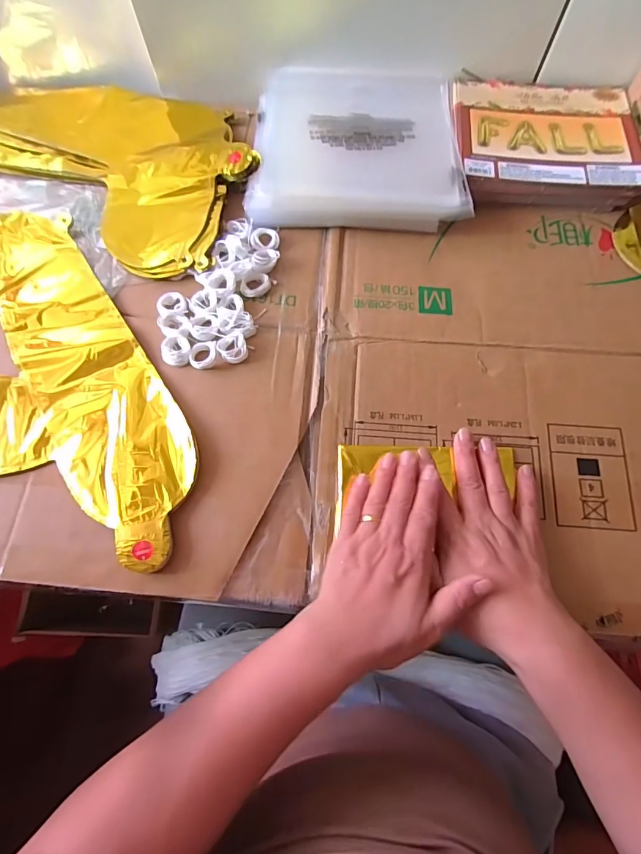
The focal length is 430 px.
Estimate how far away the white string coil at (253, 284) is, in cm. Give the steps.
Opposite edges: (239, 285), (272, 285)
Real size ≈ 3.2 cm
Apparent size = 272 − 239 = 33 px
Distance from the camera = focal length × real size ÷ apparent size = 430 × 3.2 ÷ 33 = 41.7 cm
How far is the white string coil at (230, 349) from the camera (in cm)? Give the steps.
Opposite edges: (226, 335), (239, 363)
Real size ≈ 2.9 cm
Apparent size = √((239 − 226)² + (363 − 335)²) = 31 px
Distance from the camera = focal length × real size ÷ apparent size = 430 × 2.9 ÷ 31 = 40.2 cm
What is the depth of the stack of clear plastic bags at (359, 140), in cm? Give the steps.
Opposite edges: (244, 198), (472, 198)
Real size ≈ 25.5 cm
Apparent size = 472 − 244 = 228 px
Distance from the camera = focal length × real size ÷ apparent size = 430 × 25.5 ÷ 228 = 48.1 cm
